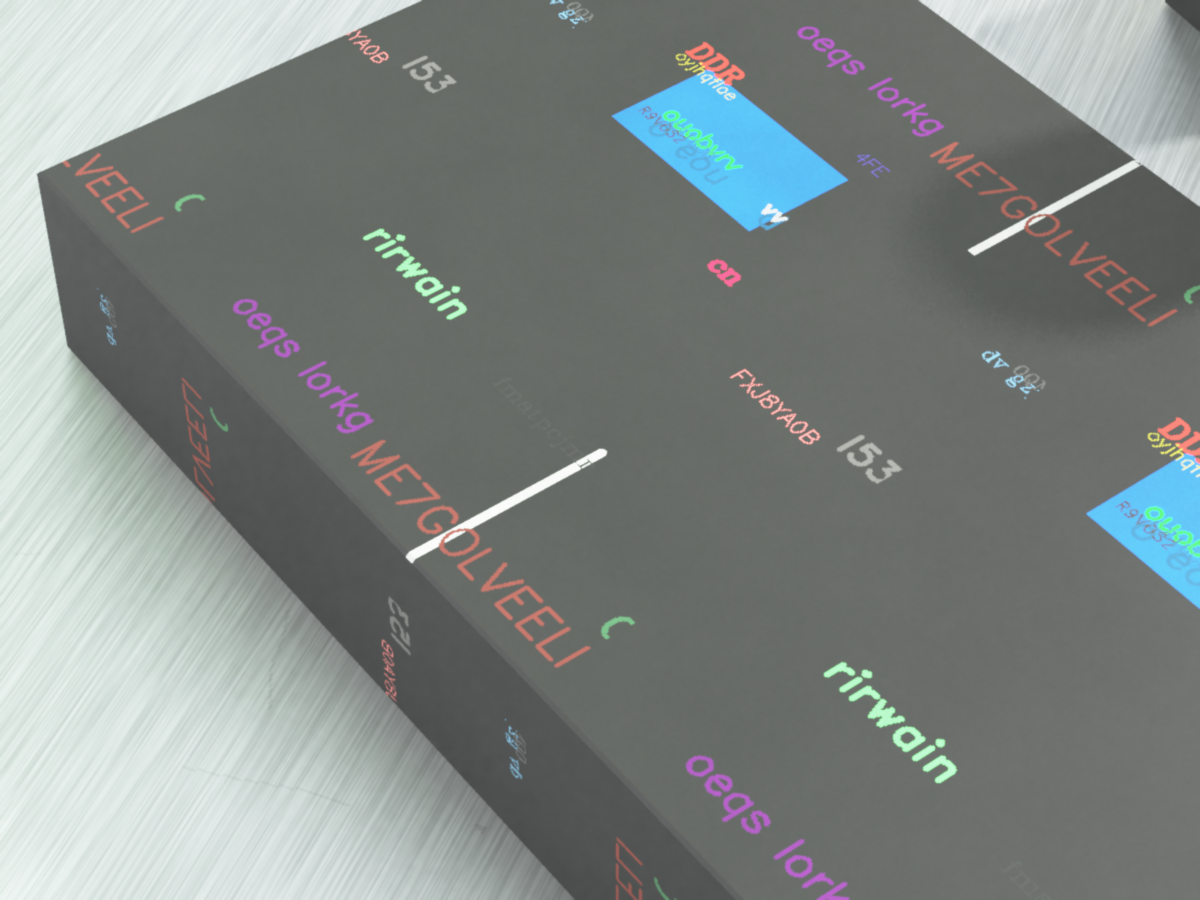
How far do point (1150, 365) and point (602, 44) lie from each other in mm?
155

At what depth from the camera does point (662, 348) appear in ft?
2.053

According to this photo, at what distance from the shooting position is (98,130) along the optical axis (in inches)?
29.93

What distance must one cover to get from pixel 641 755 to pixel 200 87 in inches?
11.35

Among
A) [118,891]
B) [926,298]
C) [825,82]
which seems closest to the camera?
[118,891]

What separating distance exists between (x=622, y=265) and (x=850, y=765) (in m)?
0.141

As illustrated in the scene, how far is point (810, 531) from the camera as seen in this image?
589mm

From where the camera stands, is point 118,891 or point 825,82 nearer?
point 118,891

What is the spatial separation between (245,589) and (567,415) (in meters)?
0.089

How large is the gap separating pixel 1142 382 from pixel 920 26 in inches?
4.87

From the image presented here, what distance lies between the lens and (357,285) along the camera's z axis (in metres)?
0.639

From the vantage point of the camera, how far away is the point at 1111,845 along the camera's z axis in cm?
53.6

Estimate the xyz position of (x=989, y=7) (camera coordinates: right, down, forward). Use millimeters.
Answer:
(102, -116, 795)

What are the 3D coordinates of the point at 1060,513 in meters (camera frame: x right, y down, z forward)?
(0.090, 0.012, 0.593)

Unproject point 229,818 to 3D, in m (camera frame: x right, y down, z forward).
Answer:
(-0.075, 0.074, 0.609)

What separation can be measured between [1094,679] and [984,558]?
35 mm

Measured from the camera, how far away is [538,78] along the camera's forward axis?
0.688 m

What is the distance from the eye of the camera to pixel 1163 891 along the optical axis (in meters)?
0.529

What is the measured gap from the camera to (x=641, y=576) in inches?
22.89

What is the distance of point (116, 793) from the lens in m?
0.613

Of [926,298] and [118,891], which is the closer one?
[118,891]

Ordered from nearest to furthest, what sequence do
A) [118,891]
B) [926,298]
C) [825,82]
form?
[118,891], [926,298], [825,82]

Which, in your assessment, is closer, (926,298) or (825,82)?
(926,298)
